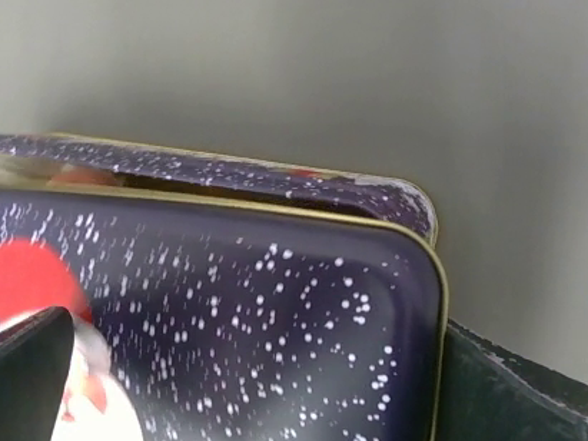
[request] Which of these two is further from the camera: the spot at x=296, y=192, the spot at x=505, y=267?
[reply] The spot at x=505, y=267
[request] Which is further into the scene, the spot at x=540, y=383 or the spot at x=427, y=166?
[reply] The spot at x=427, y=166
[request] 260mm — is the spot at x=402, y=78 closer than that to the camera?
[reply] Yes
[request] how far is the spot at x=402, y=78 from the spot at x=555, y=208 in real life
Roughly is fine.
[reply] 57mm
[request] depth from camera for the spot at x=555, y=208
Roughly is fine.
[reply] 160mm
